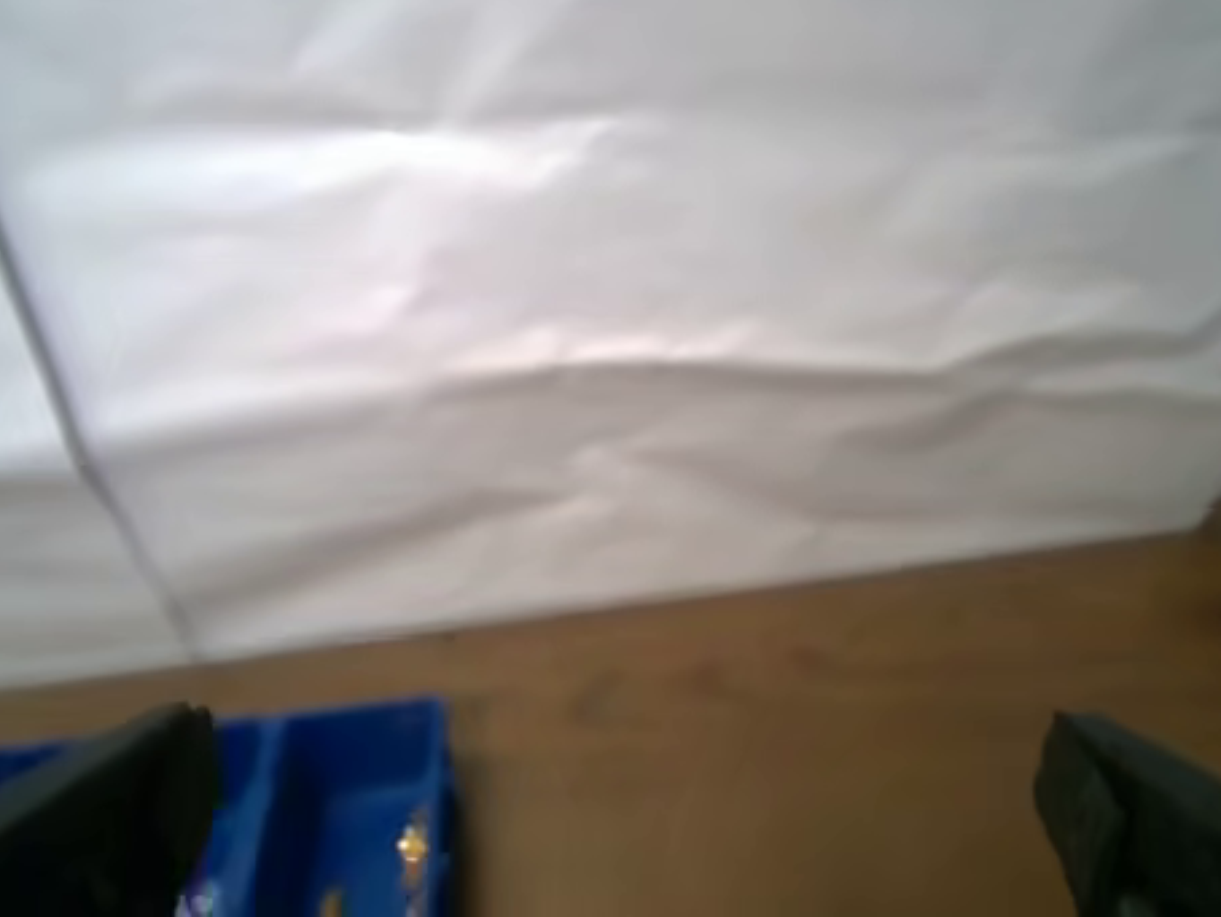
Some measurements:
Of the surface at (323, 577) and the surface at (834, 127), the surface at (834, 127) is higher.
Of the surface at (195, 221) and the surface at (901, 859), the surface at (901, 859) is lower.
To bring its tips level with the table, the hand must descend 41.6 cm.
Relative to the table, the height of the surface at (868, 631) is 0.0 cm.
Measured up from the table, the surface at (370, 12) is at 42.6 cm.
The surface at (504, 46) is 40.6 cm above the table.
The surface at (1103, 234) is 27.8 cm above the table.
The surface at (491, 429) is 18.8 cm above the table.
